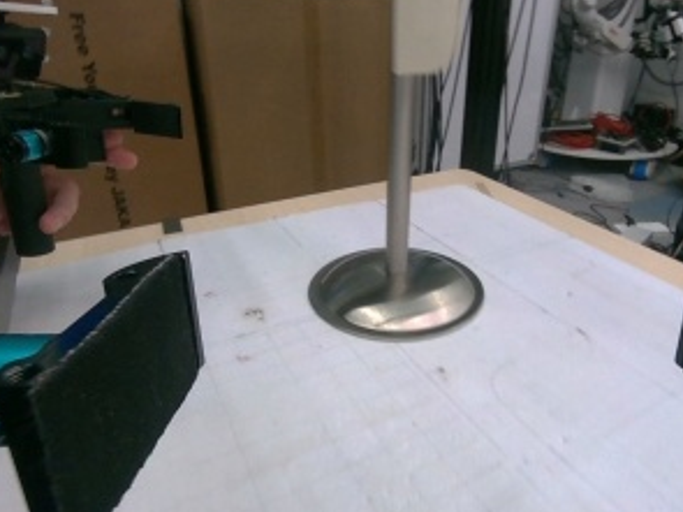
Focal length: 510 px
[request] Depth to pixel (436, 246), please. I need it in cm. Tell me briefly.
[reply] It's 51 cm away.
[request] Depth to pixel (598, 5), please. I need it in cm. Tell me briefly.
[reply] It's 251 cm away.
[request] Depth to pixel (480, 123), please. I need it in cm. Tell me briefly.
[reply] It's 144 cm away.
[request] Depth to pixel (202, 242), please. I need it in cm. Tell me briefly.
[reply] It's 54 cm away.
